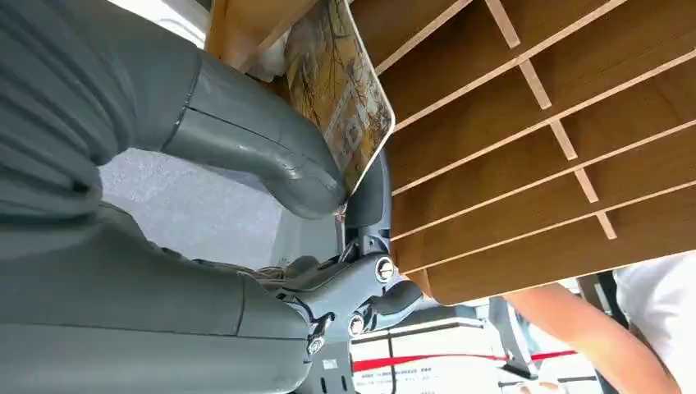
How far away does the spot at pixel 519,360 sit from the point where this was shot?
316cm
